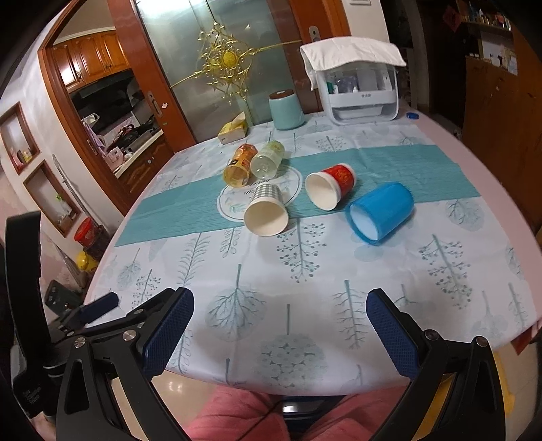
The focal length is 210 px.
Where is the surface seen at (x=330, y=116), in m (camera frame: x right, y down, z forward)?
(0.177, -0.400, 0.619)

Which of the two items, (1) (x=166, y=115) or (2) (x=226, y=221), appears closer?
(2) (x=226, y=221)

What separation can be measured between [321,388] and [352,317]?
0.102m

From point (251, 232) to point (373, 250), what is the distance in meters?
0.226

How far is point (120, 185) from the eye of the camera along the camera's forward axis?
1.232 meters

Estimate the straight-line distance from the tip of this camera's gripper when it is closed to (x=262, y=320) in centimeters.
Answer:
17.4

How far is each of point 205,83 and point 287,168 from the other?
2.181ft

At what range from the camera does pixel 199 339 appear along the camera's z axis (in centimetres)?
27.6

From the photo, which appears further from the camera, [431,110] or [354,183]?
[431,110]

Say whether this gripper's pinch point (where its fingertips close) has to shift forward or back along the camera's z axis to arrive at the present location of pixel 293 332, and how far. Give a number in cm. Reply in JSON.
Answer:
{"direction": "forward", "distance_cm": 12.4}

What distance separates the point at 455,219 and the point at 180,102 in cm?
112.9

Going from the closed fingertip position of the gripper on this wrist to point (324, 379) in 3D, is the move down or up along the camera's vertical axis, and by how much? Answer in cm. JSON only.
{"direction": "down", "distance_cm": 14.0}

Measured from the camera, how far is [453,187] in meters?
0.329

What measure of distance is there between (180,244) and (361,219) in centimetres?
38.4

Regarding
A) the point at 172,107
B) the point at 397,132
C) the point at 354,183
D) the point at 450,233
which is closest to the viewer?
the point at 450,233

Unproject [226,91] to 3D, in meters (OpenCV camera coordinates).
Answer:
(-0.240, -0.646, 0.766)

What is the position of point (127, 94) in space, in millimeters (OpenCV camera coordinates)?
(-1930, -1755, 1649)

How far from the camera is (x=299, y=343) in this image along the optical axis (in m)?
0.242

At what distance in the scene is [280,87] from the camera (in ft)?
2.488

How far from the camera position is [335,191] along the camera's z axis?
1.111 feet

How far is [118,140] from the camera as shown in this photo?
138.2 centimetres

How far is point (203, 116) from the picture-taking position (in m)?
0.853

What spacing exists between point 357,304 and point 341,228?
139 millimetres

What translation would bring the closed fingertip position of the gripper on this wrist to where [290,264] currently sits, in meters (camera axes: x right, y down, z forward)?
(0.017, 0.014, 0.197)

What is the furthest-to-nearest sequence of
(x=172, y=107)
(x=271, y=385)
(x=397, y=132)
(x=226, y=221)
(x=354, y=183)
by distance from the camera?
(x=172, y=107) → (x=397, y=132) → (x=226, y=221) → (x=354, y=183) → (x=271, y=385)

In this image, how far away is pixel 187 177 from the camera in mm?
672

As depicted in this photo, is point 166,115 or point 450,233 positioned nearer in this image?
point 450,233
